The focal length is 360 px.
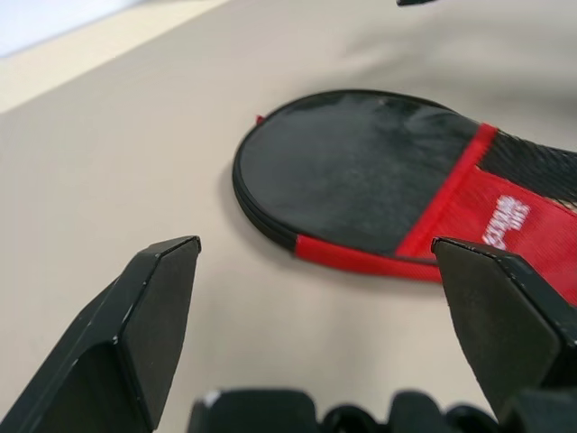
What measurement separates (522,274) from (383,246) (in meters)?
0.131

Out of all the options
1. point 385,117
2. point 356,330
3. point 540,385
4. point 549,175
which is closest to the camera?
point 540,385

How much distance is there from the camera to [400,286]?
7.89 inches

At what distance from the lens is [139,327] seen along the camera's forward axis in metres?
0.064

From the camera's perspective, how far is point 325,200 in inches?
9.33

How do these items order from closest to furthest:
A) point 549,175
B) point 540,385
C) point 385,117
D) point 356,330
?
point 540,385
point 356,330
point 549,175
point 385,117

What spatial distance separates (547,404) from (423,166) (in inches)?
8.56

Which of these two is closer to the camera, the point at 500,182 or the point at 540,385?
the point at 540,385

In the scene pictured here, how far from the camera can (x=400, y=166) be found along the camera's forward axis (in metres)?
0.254

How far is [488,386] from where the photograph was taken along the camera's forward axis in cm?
7.6

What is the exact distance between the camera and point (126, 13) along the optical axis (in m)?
0.660

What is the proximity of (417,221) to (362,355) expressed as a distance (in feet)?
0.299

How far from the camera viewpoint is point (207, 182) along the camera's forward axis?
27.4 cm

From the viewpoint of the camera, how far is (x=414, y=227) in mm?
212

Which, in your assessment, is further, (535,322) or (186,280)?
(186,280)

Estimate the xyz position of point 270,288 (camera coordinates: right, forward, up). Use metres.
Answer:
(-0.010, 0.202, -0.038)

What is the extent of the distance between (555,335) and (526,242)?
0.163 m

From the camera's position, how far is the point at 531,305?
0.213ft

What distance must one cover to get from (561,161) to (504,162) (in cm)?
3.8

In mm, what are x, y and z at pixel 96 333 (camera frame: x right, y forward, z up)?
(-32, 59, -19)

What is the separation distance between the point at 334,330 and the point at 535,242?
0.406 ft

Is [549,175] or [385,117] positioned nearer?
[549,175]

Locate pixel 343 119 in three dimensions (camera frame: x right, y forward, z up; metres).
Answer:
(0.046, 0.297, 0.084)
